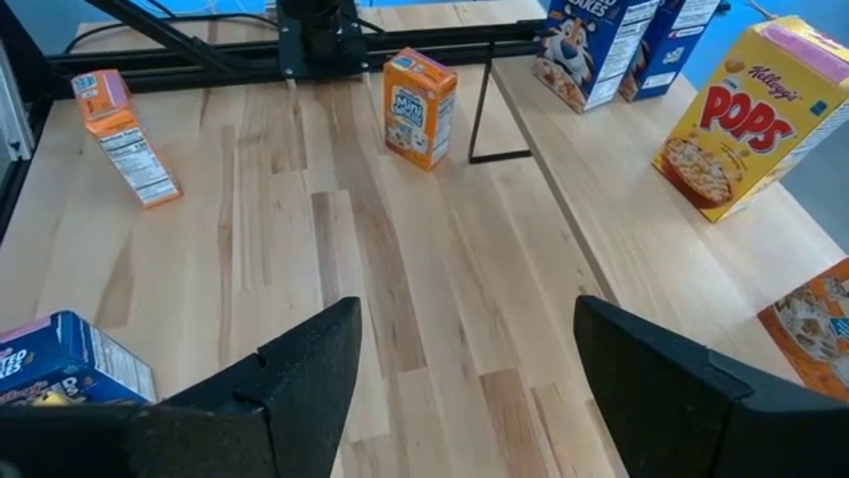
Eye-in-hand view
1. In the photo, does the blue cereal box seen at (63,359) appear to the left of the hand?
Yes.
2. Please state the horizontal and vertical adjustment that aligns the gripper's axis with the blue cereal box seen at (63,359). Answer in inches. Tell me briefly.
Move the gripper 9.6 in left and 4.3 in down.
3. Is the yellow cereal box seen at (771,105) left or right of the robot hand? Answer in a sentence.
With respect to the fingers, the yellow cereal box seen at (771,105) is located on the right.
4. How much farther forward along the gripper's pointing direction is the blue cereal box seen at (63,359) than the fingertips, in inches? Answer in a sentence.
The gripper's remaining advance to be level with the blue cereal box seen at (63,359) is 5.0 in.
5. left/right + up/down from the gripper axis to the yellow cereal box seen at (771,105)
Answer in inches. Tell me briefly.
Move the gripper 8.0 in right and 1.6 in up.
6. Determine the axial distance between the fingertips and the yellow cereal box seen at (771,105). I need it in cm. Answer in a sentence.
Projected onto the approach axis, the distance from the fingertips to the yellow cereal box seen at (771,105) comes to 18.7 cm.
